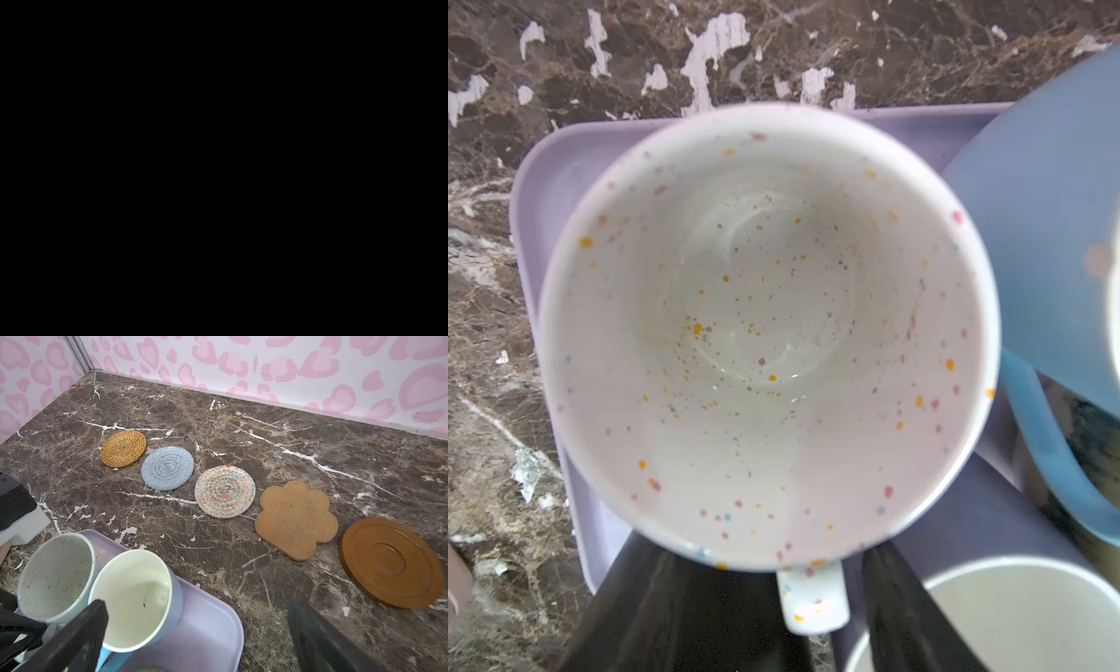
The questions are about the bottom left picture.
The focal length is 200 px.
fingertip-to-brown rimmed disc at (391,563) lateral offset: Right 0.260 m.
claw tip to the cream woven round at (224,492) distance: 0.265 m.
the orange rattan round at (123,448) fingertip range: 0.414 m.
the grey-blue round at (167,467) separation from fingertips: 0.322 m.
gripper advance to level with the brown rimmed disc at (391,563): 0.129 m.
